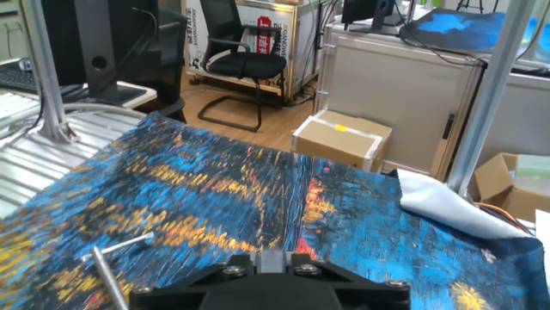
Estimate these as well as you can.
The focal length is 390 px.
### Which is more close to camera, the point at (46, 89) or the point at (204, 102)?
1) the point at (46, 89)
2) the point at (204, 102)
1) the point at (46, 89)

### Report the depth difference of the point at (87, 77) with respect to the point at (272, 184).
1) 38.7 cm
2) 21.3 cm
1) 38.7 cm

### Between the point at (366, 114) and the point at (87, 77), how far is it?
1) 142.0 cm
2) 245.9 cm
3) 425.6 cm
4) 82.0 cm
1) 142.0 cm

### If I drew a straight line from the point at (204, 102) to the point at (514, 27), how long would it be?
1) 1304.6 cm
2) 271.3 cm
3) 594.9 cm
2) 271.3 cm

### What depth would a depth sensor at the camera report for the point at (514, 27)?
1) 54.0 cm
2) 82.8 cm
1) 54.0 cm

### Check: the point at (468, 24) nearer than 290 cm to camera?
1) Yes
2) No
1) Yes

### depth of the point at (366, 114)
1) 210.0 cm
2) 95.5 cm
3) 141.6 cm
1) 210.0 cm

